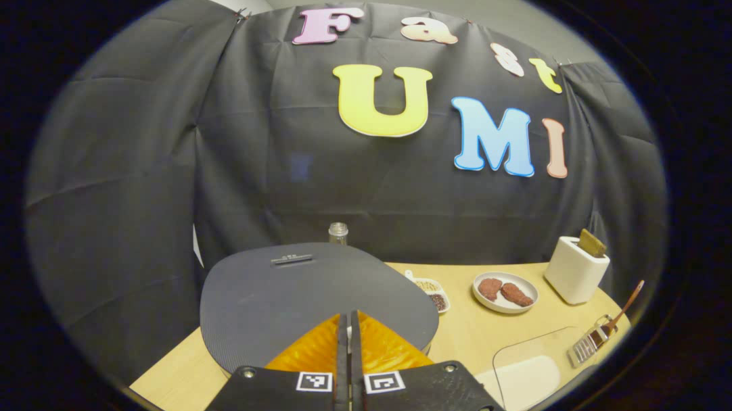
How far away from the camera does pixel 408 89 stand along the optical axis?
652mm

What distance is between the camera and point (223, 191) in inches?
27.20

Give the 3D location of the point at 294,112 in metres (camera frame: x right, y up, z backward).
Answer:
(-0.241, 0.372, -0.660)

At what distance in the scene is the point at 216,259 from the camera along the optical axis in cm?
75.5

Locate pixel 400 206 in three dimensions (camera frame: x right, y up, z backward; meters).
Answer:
(0.119, -0.004, -0.727)

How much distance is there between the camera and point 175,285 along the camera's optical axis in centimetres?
52.3

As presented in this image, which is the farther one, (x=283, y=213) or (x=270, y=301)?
(x=283, y=213)

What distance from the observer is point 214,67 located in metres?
0.599

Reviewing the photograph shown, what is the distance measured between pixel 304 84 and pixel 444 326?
0.913 meters

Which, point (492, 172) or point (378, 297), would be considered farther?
point (492, 172)

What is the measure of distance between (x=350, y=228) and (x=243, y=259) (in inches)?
20.35

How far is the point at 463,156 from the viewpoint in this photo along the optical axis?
0.704 m

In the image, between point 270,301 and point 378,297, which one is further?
point 378,297

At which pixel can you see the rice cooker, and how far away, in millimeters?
[291, 291], 183 millimeters

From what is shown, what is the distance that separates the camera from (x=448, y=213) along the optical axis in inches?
28.94

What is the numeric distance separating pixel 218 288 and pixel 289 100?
2.393ft

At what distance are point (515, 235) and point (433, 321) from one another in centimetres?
83.5

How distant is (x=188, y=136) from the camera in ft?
1.947
